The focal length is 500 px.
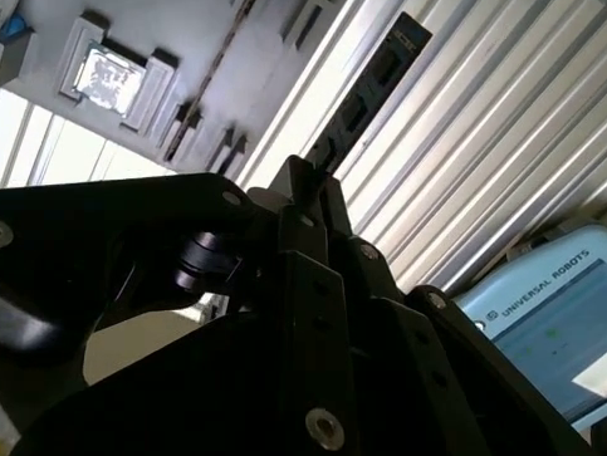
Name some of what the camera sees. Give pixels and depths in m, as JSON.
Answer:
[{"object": "ram", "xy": [367, 109], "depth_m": 0.138}]

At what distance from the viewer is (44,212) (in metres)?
0.079

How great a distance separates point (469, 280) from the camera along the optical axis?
0.436m

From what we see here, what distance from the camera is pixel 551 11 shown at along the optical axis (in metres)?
0.314

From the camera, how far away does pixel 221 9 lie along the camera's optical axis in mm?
298

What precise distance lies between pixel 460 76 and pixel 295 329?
0.303 metres

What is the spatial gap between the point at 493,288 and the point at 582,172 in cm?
11.0

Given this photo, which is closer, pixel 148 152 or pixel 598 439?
pixel 148 152

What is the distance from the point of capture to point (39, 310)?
6.5 cm

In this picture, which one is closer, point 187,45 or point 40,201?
point 40,201

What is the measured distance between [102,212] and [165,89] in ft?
0.829

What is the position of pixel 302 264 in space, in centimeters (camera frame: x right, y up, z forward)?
(0.0, -0.7, 9.5)

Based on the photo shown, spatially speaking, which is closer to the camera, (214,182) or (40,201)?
(40,201)

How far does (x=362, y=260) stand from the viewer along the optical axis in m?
0.117

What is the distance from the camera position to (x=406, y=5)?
0.308 m

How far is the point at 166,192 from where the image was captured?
0.324 feet

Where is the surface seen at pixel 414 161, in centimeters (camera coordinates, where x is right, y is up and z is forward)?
(8.2, 4.9, 36.9)

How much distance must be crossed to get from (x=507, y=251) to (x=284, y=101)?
0.734 ft
